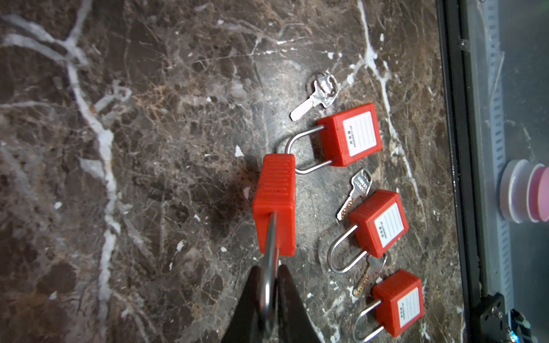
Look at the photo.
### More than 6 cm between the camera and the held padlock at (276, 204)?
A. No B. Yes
B.

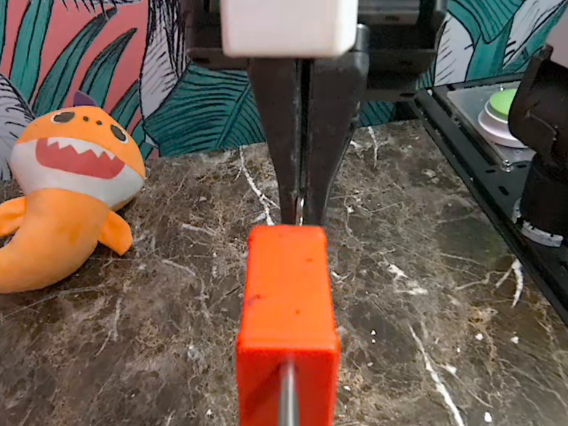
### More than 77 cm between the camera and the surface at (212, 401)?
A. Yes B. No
B.

